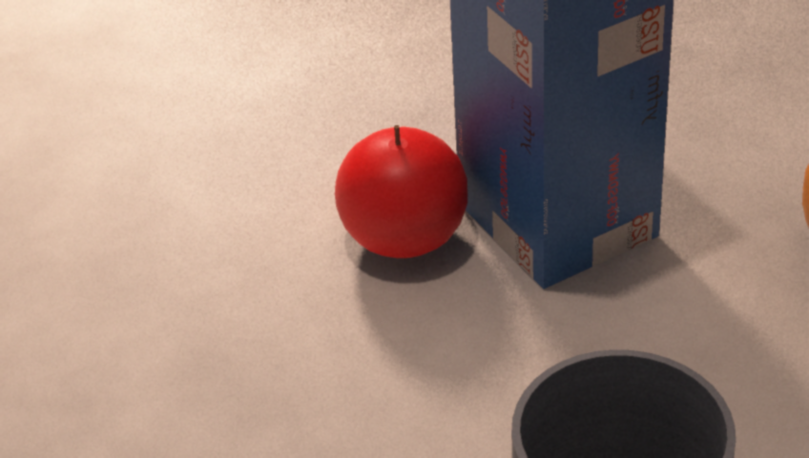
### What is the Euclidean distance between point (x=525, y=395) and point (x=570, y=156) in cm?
It's about 16 cm.

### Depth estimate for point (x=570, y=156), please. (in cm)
About 72 cm from the camera.

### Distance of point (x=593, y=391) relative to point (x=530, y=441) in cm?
Roughly 3 cm in a straight line.

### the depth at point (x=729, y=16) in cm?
It's 93 cm away.

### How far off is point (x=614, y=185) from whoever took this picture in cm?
75 cm or so.

